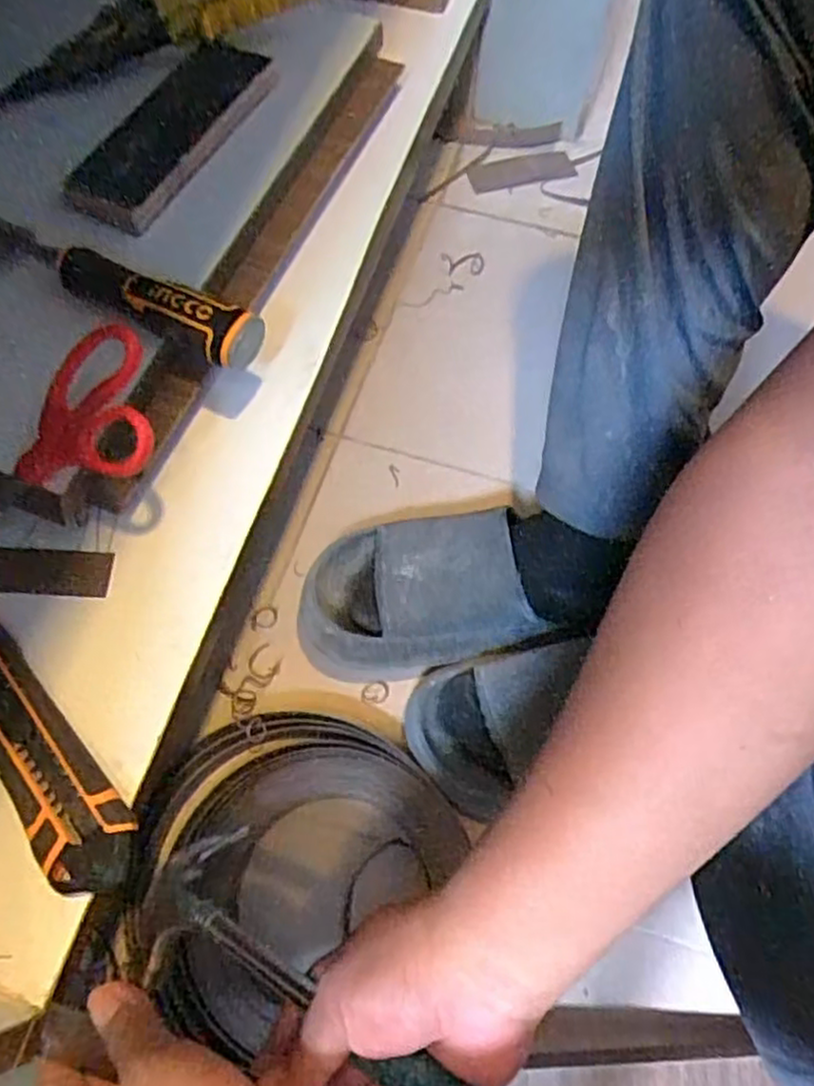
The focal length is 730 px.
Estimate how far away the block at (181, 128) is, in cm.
58.0
